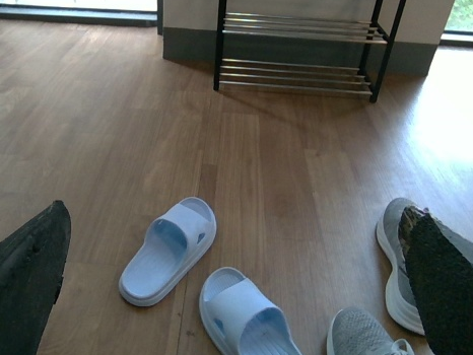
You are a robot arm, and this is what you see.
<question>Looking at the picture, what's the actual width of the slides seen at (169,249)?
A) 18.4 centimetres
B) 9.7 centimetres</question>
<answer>B</answer>
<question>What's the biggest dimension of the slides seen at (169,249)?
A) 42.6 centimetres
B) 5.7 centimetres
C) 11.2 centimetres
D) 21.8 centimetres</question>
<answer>D</answer>
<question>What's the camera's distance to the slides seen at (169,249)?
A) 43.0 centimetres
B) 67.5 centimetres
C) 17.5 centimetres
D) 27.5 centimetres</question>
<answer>B</answer>
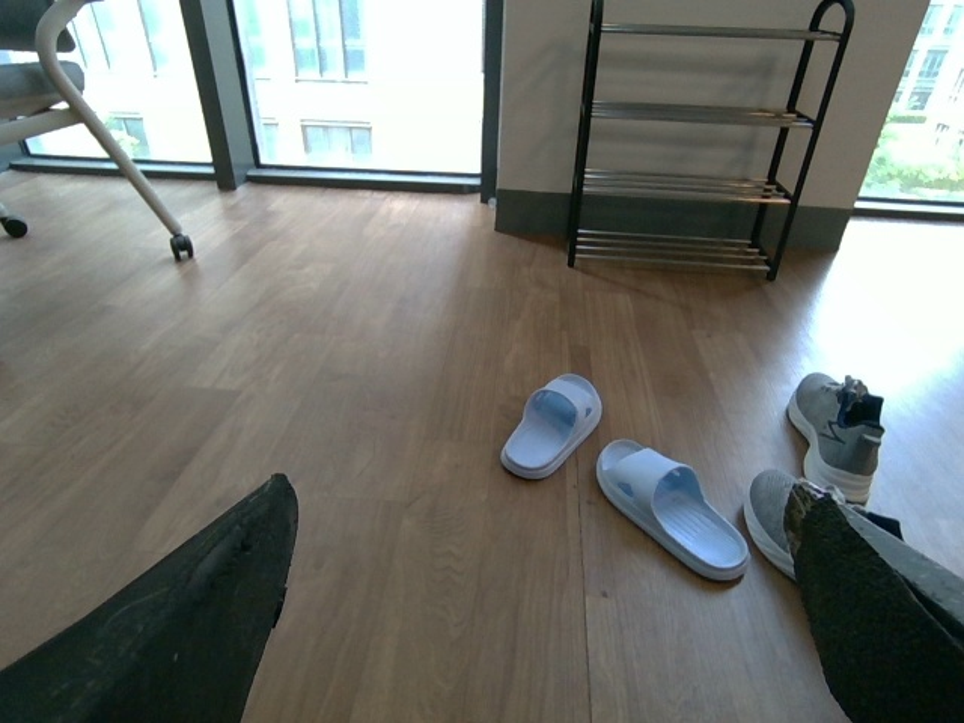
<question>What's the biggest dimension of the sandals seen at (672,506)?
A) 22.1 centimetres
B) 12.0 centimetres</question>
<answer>A</answer>
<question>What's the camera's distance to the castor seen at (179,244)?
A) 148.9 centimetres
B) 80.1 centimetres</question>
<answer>A</answer>
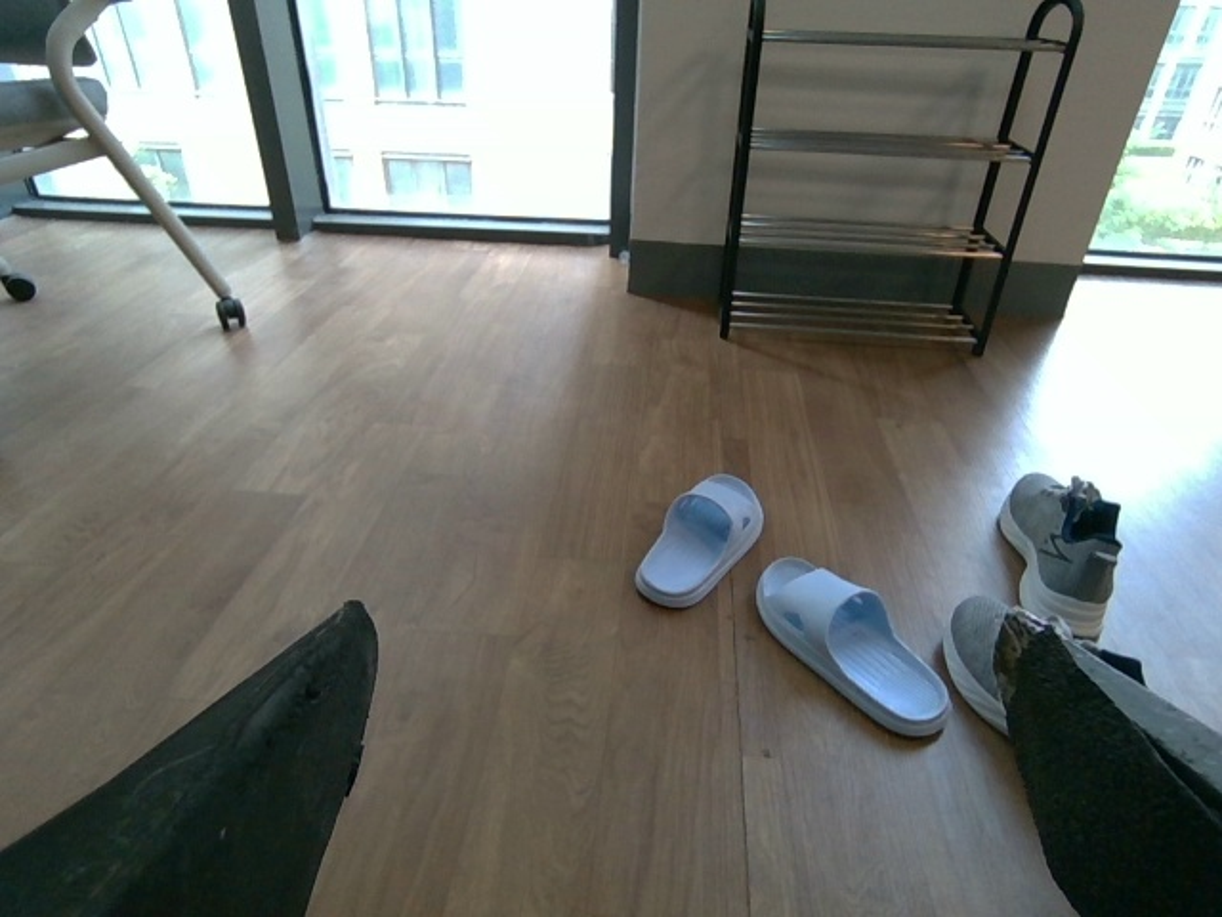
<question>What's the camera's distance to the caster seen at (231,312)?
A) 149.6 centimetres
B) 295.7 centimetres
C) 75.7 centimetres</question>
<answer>A</answer>
